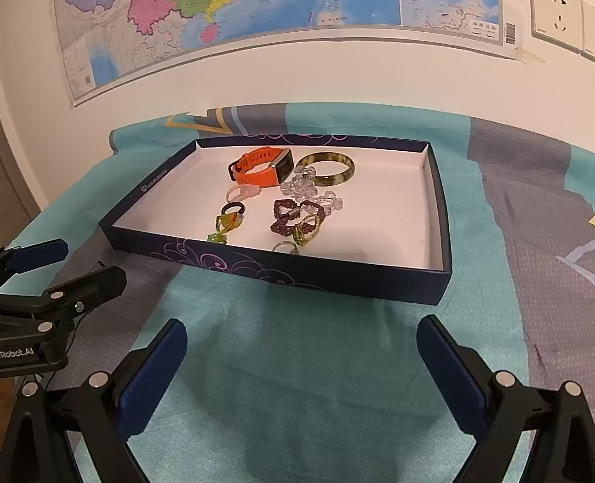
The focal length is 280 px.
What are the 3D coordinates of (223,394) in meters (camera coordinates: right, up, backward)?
(-0.041, -0.085, -0.136)

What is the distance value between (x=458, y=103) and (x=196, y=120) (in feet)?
1.342

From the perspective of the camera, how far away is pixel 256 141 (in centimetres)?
32.9

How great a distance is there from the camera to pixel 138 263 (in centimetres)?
22.5

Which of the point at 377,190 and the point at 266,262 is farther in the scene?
the point at 377,190

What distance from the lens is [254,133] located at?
412mm

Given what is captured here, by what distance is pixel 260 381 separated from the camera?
5.55 inches

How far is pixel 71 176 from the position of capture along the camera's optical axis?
28.91 inches

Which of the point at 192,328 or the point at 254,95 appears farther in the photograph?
the point at 254,95

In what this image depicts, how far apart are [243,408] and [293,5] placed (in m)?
0.431

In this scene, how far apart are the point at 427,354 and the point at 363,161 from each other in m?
0.244

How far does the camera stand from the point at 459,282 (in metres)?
0.170

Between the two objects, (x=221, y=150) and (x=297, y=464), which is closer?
(x=297, y=464)

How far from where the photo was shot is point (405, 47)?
0.275m

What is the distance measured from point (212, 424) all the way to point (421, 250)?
18.2cm

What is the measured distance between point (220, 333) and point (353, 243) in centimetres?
11.6

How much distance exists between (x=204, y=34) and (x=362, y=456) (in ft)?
1.691

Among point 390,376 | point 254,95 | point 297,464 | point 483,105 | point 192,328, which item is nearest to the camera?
point 297,464

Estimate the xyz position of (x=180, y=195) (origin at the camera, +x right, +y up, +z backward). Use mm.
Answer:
(-133, 53, -299)

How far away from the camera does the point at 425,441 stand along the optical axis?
0.102m

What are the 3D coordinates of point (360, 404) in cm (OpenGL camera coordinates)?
(3.2, -8.4, -12.4)

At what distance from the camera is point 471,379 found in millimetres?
64

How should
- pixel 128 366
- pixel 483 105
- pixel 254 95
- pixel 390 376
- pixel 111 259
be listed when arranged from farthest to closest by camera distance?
1. pixel 254 95
2. pixel 483 105
3. pixel 111 259
4. pixel 390 376
5. pixel 128 366
